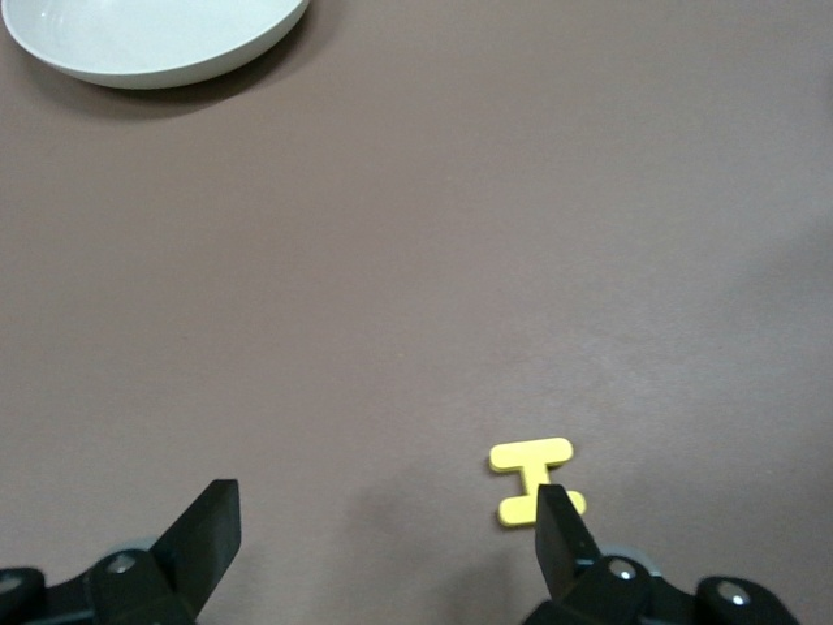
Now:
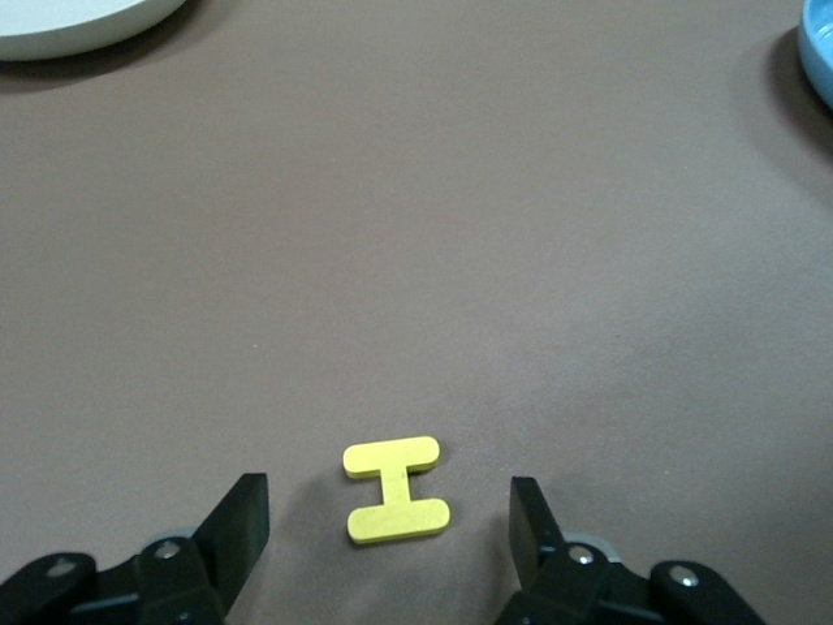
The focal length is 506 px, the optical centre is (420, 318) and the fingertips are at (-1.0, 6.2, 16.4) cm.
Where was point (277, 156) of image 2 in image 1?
[395, 177]
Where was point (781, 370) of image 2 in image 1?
out of view
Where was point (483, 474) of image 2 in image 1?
[607, 469]
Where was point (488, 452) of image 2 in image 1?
[610, 451]
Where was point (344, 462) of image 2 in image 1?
[491, 459]
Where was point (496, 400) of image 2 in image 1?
[614, 405]
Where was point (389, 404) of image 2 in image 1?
[522, 407]
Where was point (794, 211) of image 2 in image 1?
out of view
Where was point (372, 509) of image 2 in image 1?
[519, 499]
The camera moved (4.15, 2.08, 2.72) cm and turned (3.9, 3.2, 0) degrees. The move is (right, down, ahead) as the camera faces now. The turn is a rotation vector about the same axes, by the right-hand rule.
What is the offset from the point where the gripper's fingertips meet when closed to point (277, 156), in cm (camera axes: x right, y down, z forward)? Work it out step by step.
In image 1: (395, 177)
Lens distortion: small
With the camera's turn undone = (395, 177) rotated by (-3.9, -3.2, 0) degrees = (367, 213)
Shift in x = 367 - 277 = 90 px
Pixels from centre = 367 - 420 = -53 px
Depth = (focal length * move right - pixels from centre * move ahead) / shift = (506 * 4.15 - (-53) * 2.72) / 90 = (2099.9 - (-144.16)) / 90 = 2244.06 / 90 = 24.9 cm
Right of the camera = (x - centre x) * depth / focal length = (277 - 420) * 24.9 / 506 = -7.0 cm
Down from the camera = (y - centre y) * depth / focal length = (156 - 318) * 24.9 / 506 = -8.0 cm
Offset = (right, down, depth) - fingertips = (-7.0, -8.0, 24.9) - (-1.0, 6.2, 16.4) = (-6.0, -14.2, 8.5) cm
Between the fingers? no
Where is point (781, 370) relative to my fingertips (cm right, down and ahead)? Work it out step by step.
In image 1: out of view, so can't triangulate
Estimated depth ≈ 19.3 cm
Right of the camera = (x - centre x) * depth / focal length = (781 - 420) * 19.3 / 506 = 13.8 cm
Down from the camera = (y - centre y) * depth / focal length = (370 - 318) * 19.3 / 506 = 2.0 cm
Offset = (right, down, depth) - fingertips = (13.8, 2.0, 19.3) - (-1.0, 6.2, 16.4) = (14.8, -4.2, 2.9) cm
Between the fingers? no
